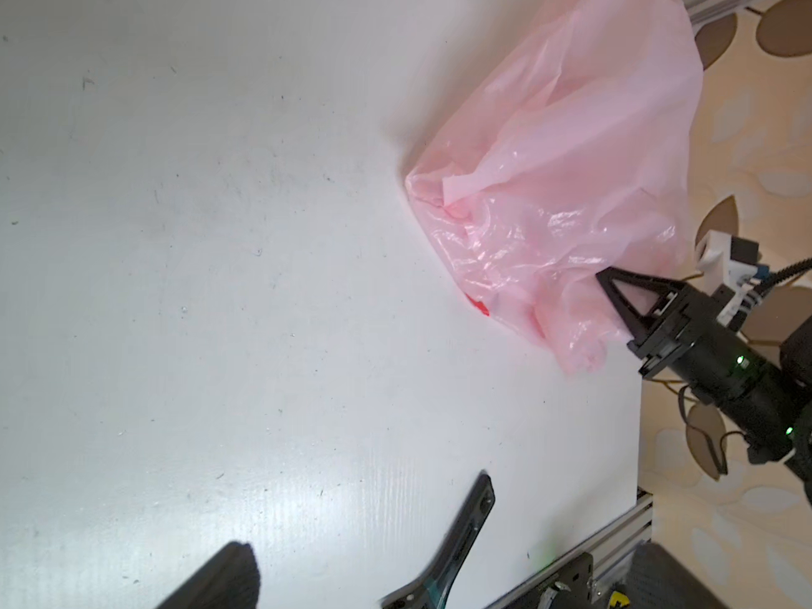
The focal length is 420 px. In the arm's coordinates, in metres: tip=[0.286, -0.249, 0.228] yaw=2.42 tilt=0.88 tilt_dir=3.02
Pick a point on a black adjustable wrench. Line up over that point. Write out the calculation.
Black adjustable wrench: at (431, 598)
Spot straight below the gripper: (192, 415)
Gap right in the image ≈ 0.177 m
Gap up in the image ≈ -0.174 m
Image right, in the arm's axes = (cos(yaw), sin(yaw)) = (cos(2.42), sin(2.42)) = (-0.751, 0.661)
Image up, in the arm's axes = (-sin(yaw), cos(yaw)) = (-0.661, -0.751)
Move = gap right × image right + gap up × image up = 0.177 × (-0.751, 0.661) + (-0.174) × (-0.661, -0.751) = (-0.018, 0.248) m
Target = tip + move = (0.286, -0.249) + (-0.018, 0.248) = (0.268, -0.001) m
Distance to move = √((-0.018)² + 0.248²) = 0.249 m
Lined up already (within 0.02 m)? 0.249 ≥ 0.02, so no
